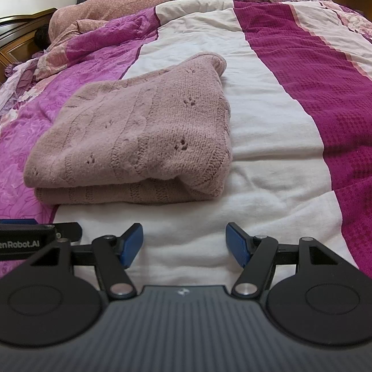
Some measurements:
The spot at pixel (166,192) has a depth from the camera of 179mm.
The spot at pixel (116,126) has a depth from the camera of 184mm.
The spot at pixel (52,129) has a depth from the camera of 201mm.
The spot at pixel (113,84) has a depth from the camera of 289mm.
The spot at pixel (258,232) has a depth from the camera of 157mm.
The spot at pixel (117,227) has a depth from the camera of 182mm.
